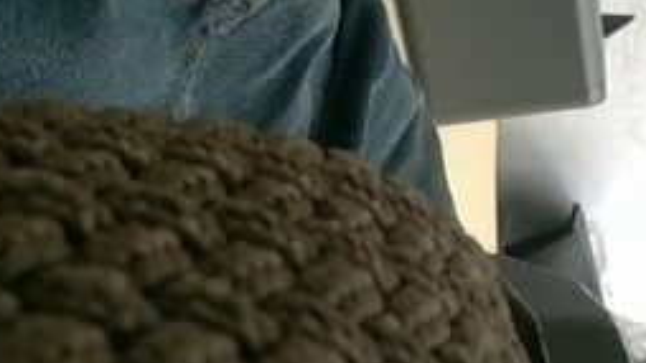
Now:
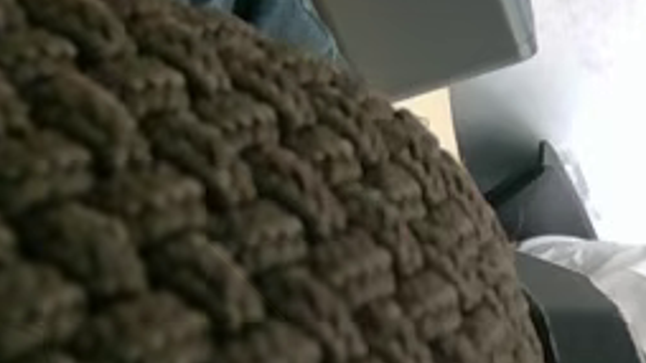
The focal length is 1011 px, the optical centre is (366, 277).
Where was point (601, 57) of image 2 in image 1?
out of view
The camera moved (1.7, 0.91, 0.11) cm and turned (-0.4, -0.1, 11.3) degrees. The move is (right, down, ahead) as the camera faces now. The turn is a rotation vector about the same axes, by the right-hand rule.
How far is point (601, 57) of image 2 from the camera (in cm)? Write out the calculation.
Same point in image 1: out of view, so can't triangulate
Depth ~ 97.2 cm
